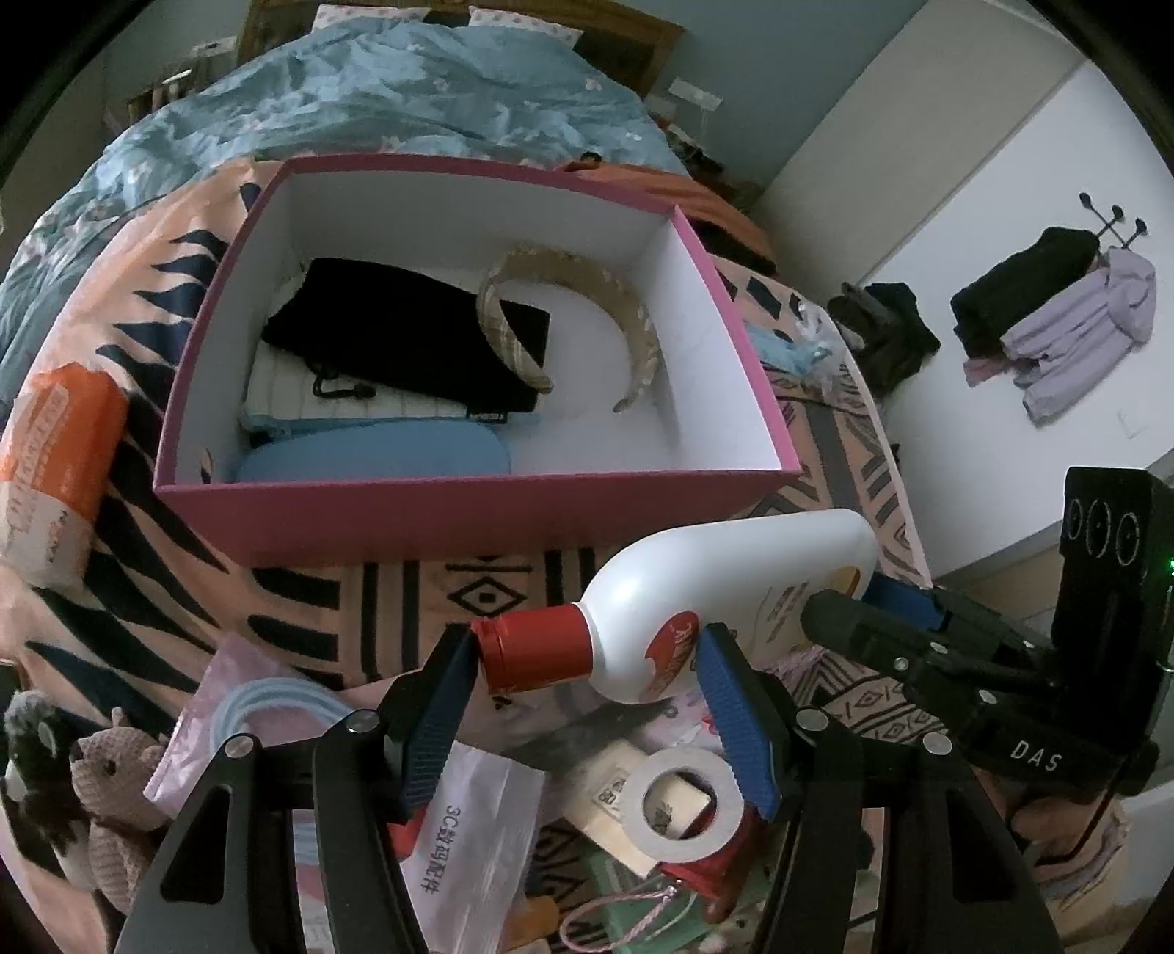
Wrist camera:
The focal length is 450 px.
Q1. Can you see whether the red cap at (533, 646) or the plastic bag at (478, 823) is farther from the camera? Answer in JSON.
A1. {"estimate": "plastic bag"}

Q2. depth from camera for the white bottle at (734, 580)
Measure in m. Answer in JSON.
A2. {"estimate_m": 0.121}

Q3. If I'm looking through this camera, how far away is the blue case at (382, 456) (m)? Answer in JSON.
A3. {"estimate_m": 0.209}

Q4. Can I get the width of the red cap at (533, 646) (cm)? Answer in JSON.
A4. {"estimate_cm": 2.9}

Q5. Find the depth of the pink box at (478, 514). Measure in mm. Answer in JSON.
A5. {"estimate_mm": 182}

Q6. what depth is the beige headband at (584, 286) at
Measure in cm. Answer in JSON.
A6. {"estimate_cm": 34.4}

